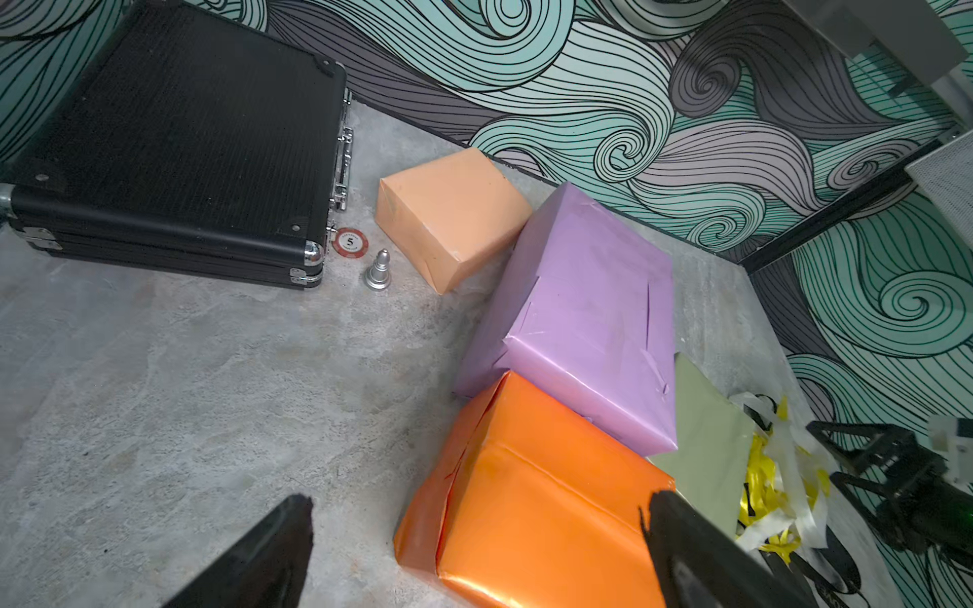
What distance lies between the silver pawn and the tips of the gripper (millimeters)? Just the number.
299
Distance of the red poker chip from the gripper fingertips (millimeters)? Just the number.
345
